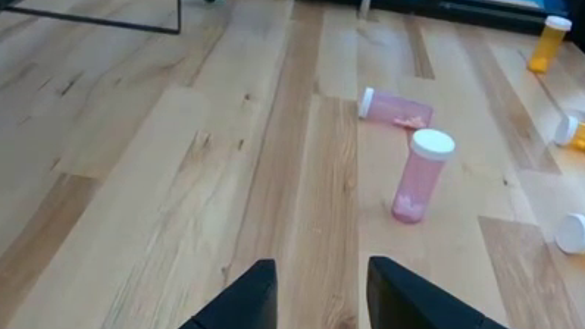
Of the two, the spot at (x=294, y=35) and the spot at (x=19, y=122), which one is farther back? The spot at (x=294, y=35).
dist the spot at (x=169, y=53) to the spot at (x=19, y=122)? 0.180 m.
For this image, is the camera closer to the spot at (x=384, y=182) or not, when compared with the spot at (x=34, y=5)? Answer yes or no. Yes.
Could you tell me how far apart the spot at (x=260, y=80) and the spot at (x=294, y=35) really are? 0.132 m.
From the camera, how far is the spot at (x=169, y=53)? 0.498 m.
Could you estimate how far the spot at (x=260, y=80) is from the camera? 0.476 m.
